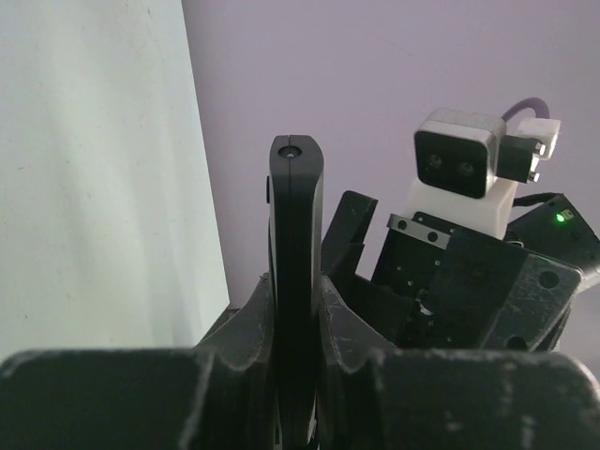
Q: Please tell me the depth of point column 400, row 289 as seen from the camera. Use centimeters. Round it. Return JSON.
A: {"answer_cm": 24}
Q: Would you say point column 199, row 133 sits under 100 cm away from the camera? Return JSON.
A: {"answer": true}
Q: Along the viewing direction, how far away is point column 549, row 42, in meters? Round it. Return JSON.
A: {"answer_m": 0.69}
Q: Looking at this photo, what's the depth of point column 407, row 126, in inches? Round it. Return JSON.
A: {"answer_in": 29}
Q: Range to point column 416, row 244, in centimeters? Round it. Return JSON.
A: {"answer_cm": 23}
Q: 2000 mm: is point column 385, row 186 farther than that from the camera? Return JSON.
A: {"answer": false}
